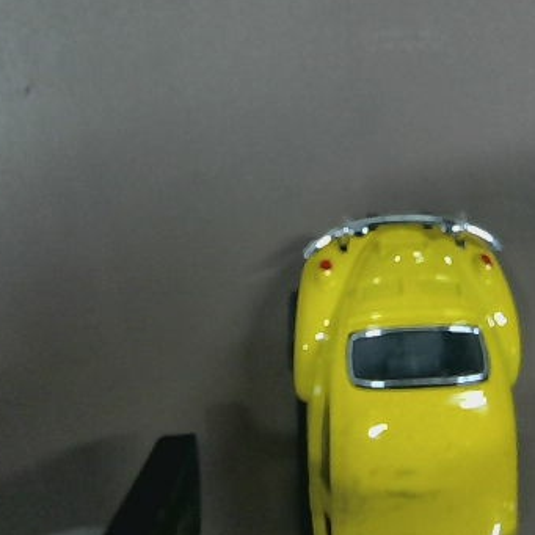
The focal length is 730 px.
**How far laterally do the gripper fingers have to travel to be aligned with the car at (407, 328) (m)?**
left: 0.003

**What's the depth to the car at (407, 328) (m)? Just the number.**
0.138

